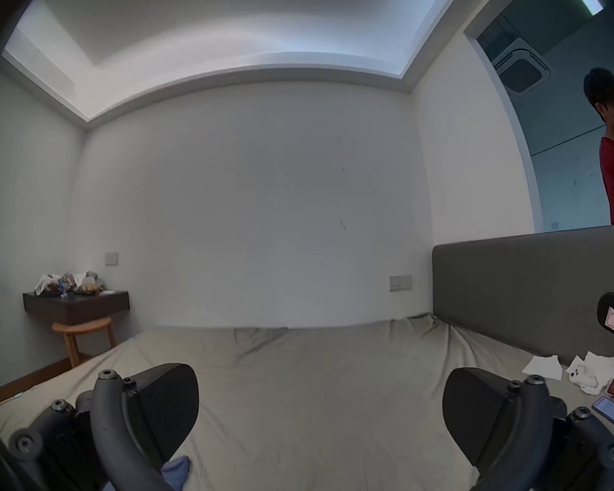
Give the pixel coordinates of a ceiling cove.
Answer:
(232, 61)

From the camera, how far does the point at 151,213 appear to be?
135.1cm

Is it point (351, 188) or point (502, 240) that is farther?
point (351, 188)

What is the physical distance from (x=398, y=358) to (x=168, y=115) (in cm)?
230.4

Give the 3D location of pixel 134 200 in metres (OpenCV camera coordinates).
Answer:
(-1.333, -0.368, 1.349)

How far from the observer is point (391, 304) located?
1.376 meters

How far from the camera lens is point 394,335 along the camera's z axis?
1055mm

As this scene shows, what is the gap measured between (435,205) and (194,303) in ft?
5.960

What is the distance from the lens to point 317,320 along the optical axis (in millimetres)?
1349

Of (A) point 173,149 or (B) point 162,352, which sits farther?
(A) point 173,149

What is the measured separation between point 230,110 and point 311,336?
66.83 inches

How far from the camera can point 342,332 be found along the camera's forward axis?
1.193 metres

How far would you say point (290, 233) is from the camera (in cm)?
138.8

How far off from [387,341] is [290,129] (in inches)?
59.08

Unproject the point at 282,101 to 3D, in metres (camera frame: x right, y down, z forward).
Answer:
(-0.204, -1.118, 1.468)

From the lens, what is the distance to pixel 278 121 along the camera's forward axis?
4.750 feet

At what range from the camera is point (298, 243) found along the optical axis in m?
1.385

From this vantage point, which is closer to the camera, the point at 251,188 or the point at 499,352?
the point at 499,352
